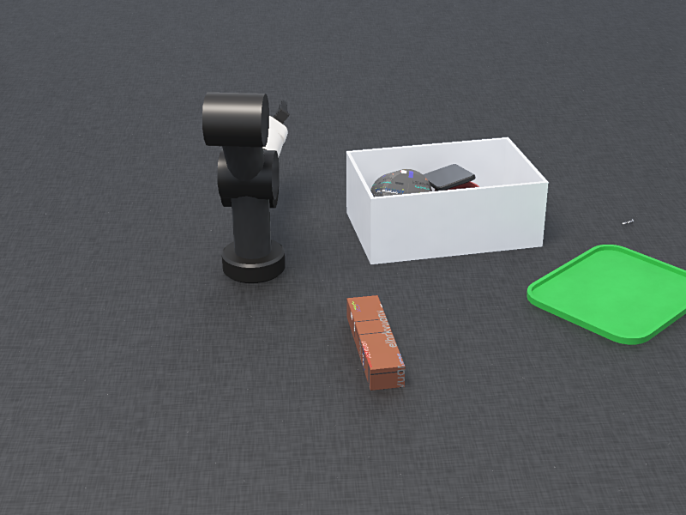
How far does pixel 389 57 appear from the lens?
2.719 metres

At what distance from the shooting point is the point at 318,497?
125.6 cm

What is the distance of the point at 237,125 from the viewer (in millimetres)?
1507

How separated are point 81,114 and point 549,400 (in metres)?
1.386

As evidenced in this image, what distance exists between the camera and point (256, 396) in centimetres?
143.3

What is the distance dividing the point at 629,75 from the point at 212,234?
1.246 meters

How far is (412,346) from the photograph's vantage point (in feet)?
5.049

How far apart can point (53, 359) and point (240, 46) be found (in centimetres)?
147.6

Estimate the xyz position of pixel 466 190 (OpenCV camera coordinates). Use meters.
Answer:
(0.201, -0.110, 1.725)

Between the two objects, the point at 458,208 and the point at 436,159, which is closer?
the point at 458,208

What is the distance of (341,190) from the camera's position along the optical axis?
2012 mm

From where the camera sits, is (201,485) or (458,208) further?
(458,208)

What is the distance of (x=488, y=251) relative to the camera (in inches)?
70.43

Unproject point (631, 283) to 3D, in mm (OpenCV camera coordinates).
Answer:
(460, 42, 1687)

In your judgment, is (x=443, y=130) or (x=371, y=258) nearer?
(x=371, y=258)

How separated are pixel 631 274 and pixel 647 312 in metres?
0.119

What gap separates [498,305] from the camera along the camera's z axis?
163.6 centimetres

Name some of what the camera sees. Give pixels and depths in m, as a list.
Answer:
- box (376, 343): 1.481 m
